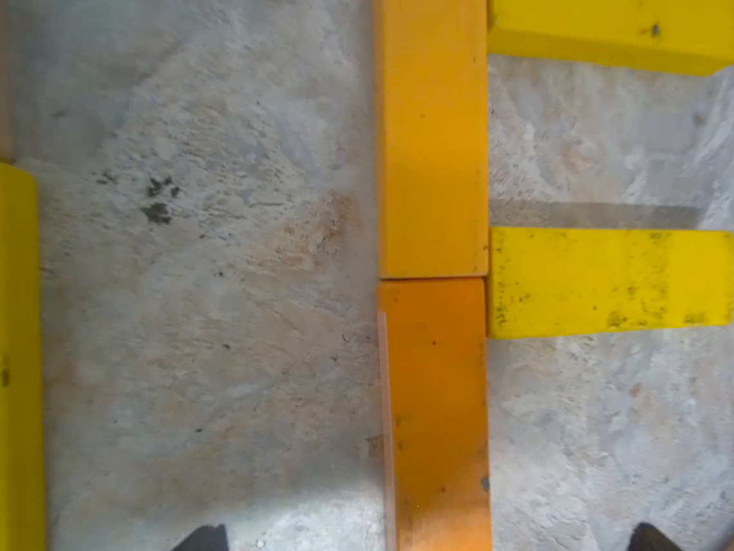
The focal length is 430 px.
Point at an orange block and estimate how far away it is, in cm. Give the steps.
Location: (432, 314)
Edges: (384, 450), (487, 447)
Apparent span = sqrt((487 - 384)^2 + (450 - 447)^2) = 103 px
Physical span ≈ 2.8 cm
Distance = focal length * physical span / apparent span = 430 * 2.8 / 103 = 11.7 cm
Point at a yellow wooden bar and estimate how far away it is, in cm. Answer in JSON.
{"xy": [574, 281], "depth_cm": 12.4}
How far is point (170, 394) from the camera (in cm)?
10.8
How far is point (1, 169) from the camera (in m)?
0.09
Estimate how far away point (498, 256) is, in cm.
11.8
